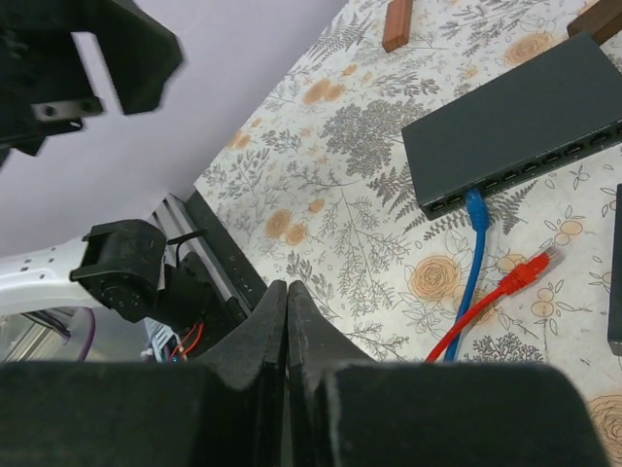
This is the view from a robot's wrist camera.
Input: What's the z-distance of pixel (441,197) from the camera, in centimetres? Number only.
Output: 34.1
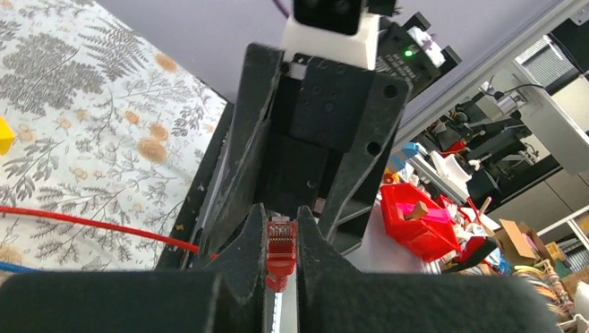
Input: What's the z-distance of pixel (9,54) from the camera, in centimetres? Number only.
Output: 42.6
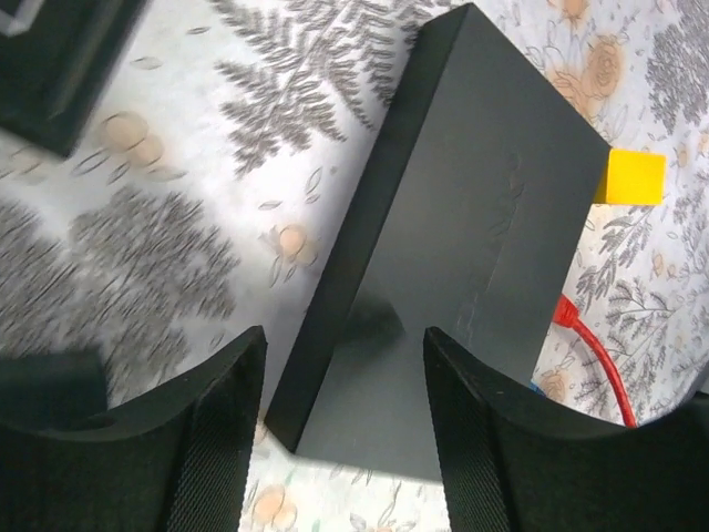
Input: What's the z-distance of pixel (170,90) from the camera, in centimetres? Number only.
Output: 13.6
